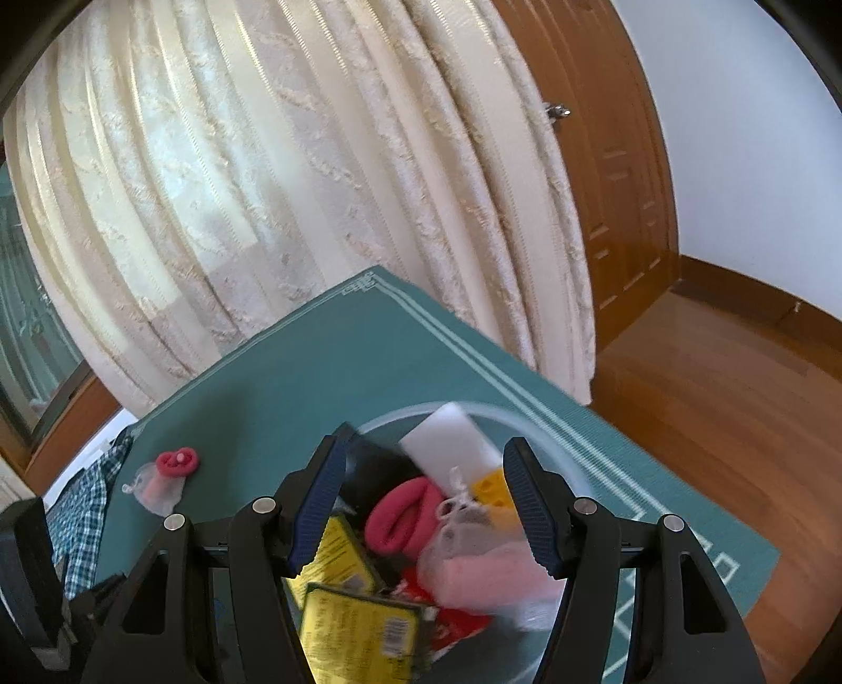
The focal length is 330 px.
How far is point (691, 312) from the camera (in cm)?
115.9
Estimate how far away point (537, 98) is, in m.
0.533
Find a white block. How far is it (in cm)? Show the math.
Pixel: (447, 437)
Endpoints: (426, 475), (479, 428)
Span in the image = sqrt((479 - 426)^2 + (475 - 428)^2) = 71 px
Actual span: about 4.6 cm
Depth = focal length * actual span / span in the image = 330 * 4.6 / 71 = 21.4 cm
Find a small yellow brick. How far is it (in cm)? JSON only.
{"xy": [493, 486], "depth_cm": 17.5}
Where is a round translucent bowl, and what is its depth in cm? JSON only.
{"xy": [545, 444], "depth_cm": 20.0}
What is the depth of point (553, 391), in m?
0.271
